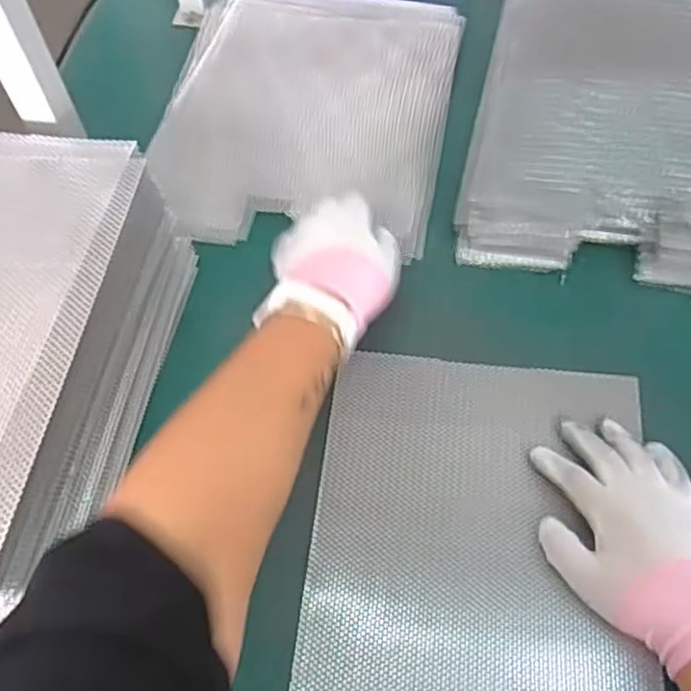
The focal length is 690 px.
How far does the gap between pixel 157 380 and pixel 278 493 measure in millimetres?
221

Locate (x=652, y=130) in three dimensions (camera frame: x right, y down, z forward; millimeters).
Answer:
(274, -191, 620)

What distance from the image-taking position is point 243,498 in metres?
0.36

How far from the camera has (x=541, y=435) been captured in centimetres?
54.0

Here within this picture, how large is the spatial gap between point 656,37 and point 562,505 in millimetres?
466

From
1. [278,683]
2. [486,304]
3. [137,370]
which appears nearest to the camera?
[278,683]

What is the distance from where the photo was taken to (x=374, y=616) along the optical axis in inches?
18.83

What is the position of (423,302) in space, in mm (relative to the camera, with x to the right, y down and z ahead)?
(70, -37, 612)

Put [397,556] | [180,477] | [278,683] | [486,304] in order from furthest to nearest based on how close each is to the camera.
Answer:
1. [486,304]
2. [397,556]
3. [278,683]
4. [180,477]

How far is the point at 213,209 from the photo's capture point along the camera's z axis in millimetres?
649

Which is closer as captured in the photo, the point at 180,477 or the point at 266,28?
the point at 180,477

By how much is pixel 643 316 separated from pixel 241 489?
1.362 feet

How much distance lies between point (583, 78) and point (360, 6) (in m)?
0.27

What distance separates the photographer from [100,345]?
1.634ft

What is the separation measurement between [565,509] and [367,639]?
0.567ft

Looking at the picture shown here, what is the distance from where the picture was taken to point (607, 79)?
0.66 meters

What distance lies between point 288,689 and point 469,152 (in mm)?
500

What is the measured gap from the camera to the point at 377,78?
743 millimetres

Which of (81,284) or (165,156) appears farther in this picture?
(165,156)

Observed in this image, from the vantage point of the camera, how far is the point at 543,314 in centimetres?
62.2

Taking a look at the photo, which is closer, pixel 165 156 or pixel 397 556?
pixel 397 556

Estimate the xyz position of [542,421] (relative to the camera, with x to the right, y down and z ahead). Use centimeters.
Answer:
(15.8, 6.1, 54.6)

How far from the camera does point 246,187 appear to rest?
666 millimetres
